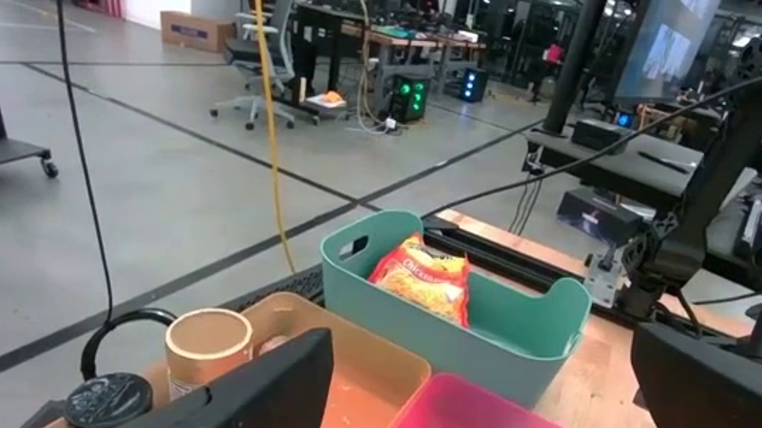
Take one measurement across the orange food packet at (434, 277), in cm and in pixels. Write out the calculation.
Real size ≈ 10.7 cm
Edges: (387, 254), (467, 294)
Size in pixels = √((467 − 387)² + (294 − 254)²) = 89 px
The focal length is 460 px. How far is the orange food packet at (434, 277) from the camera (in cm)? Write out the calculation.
Distance = focal length × real size ÷ size in pixels = 460 × 10.7 ÷ 89 = 55.3 cm
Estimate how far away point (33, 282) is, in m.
1.641
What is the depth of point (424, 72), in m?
4.898
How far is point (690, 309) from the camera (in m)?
0.693
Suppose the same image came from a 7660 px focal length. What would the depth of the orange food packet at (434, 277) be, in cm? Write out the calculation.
Distance = focal length × real size ÷ size in pixels = 7660 × 10.7 ÷ 89 = 920.9 cm
